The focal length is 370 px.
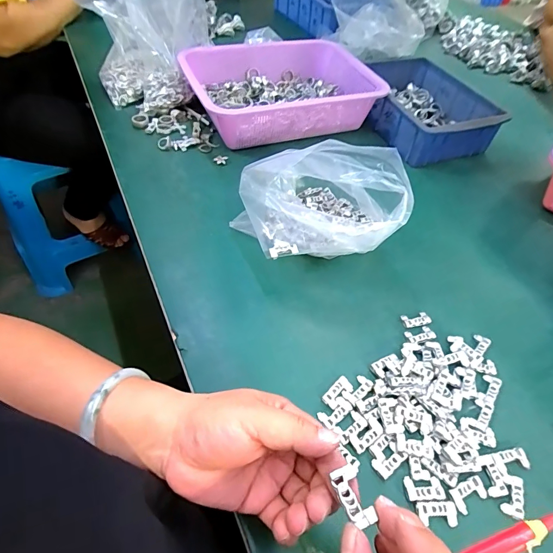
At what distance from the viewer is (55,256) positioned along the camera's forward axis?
113.8 cm

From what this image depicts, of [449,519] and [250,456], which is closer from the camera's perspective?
[250,456]

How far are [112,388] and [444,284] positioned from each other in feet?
1.201

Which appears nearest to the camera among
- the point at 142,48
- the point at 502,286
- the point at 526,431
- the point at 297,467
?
the point at 297,467

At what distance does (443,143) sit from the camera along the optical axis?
0.561 metres

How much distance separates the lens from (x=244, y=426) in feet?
0.721

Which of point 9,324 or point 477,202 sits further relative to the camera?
point 477,202

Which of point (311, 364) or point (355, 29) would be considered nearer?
point (311, 364)

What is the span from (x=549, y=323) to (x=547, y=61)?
68.3cm

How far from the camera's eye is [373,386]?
0.346 m

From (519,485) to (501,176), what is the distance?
0.463 m

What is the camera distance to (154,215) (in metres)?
0.485

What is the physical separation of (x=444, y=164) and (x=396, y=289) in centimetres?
29.1

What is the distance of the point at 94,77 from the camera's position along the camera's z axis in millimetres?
709

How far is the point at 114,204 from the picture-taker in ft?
3.513

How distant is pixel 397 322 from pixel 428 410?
98 mm

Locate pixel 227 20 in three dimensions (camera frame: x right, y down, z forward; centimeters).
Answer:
(-11.9, -61.9, 87.8)

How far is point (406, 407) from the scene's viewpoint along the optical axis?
1.079 feet

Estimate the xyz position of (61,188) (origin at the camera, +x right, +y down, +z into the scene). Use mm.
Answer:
(-802, -332, 1401)

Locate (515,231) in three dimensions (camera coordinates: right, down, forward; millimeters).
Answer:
(332, -63, 501)

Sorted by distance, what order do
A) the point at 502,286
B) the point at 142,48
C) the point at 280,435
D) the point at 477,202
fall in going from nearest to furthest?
the point at 280,435 → the point at 502,286 → the point at 477,202 → the point at 142,48

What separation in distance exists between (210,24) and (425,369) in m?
0.848

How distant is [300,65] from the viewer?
26.69 inches
